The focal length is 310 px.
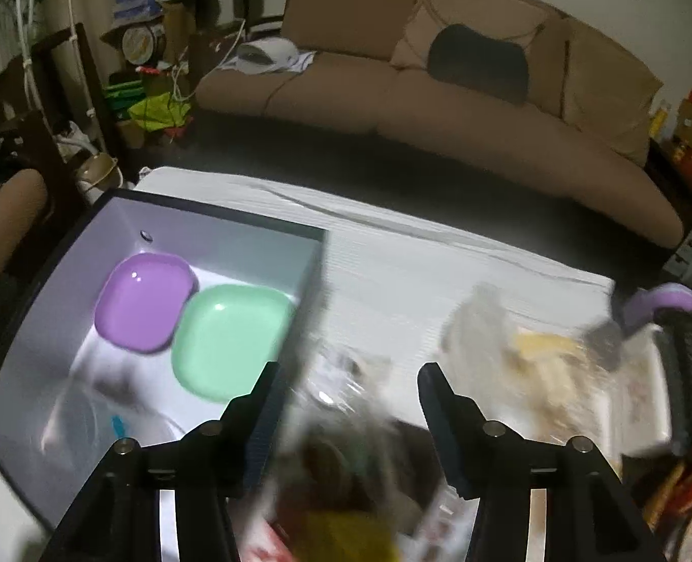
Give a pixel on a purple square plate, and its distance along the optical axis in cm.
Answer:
[145, 297], 32.6 cm

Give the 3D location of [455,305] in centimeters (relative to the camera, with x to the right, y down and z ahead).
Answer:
(13.3, 3.0, 36.3)

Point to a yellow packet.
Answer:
(348,557)

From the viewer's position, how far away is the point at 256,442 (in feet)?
0.253

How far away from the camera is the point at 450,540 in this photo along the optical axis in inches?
7.71

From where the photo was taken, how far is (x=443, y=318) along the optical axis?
1.155ft

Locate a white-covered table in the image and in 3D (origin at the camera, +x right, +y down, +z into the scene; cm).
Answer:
[409,272], at (7.9, -1.0, 38.6)

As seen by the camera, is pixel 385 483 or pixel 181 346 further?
pixel 181 346

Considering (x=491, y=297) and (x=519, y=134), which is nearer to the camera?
(x=491, y=297)

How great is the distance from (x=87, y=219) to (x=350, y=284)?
12.98 inches

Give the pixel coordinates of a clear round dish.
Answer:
[79,420]

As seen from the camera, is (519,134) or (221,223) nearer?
(221,223)

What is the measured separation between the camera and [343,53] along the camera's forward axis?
1066 millimetres

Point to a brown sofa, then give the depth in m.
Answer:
[409, 90], 0.819 m

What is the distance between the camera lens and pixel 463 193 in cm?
85.8

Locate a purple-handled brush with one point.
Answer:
[663,297]

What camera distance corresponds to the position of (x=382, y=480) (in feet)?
0.686

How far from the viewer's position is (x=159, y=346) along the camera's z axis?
300 millimetres

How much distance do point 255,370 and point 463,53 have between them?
3.816 feet

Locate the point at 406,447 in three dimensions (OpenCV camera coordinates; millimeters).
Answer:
(50, 138, 231)

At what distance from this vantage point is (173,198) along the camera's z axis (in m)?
0.286

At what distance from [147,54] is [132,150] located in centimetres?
51.1

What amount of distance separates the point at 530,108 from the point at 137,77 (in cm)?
176.4
